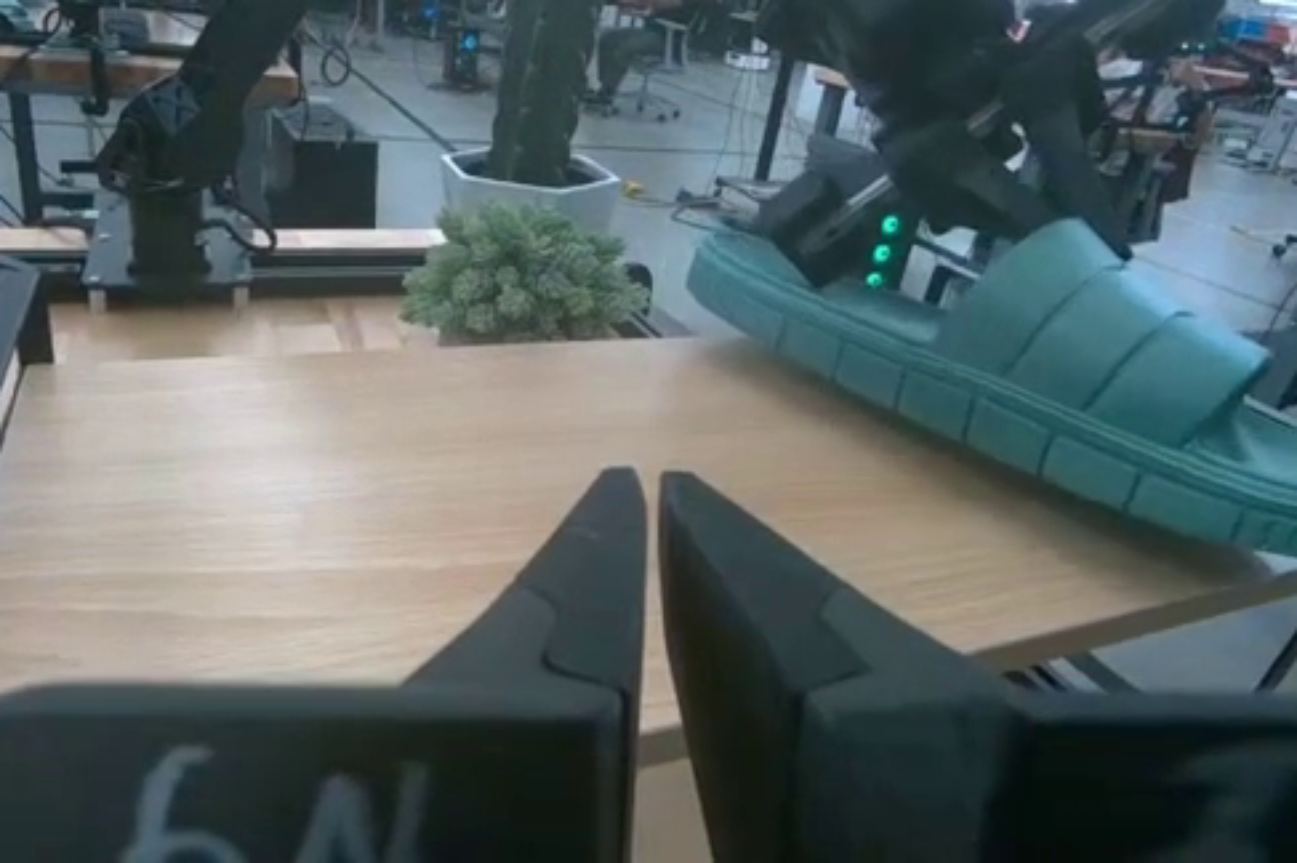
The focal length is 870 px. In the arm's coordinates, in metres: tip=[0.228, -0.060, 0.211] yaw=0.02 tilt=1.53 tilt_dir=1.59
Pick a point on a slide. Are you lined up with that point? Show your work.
Slide: pixel (1047, 360)
Going straight down, the gripper lands: below the image
Gap right in the image ≈ 0.152 m
Gap up in the image ≈ 0.172 m
Image right, in the arm's axes = (cos(yaw), sin(yaw)) = (cos(0.02), sin(0.02)) = (1.000, 0.020)
Image up, in the arm's axes = (-sin(yaw), cos(yaw)) = (-0.020, 1.000)
Move = gap right · image right + gap up · image up = 0.152 · (1.000, 0.020) + 0.172 · (-0.020, 1.000) = (0.149, 0.175) m
New position = tip + move = (0.228, -0.060) + (0.149, 0.175) = (0.377, 0.115) m
Length of the move = √(0.149² + 0.175²) = 0.230 m
Lined up (within 0.02 m)? 0.230 ≥ 0.02, so no
